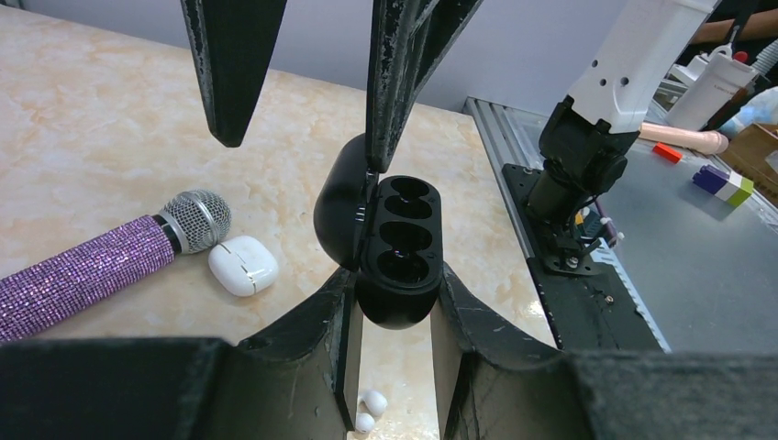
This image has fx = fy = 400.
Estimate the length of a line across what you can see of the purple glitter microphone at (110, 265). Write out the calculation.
Physical size ≈ 3.8 cm
Edge pixels: (97, 237), (121, 288)
Apparent size = √((121 - 97)² + (288 - 237)²) = 56 px
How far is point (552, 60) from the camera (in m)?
0.695
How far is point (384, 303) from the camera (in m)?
0.105
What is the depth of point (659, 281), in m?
0.476
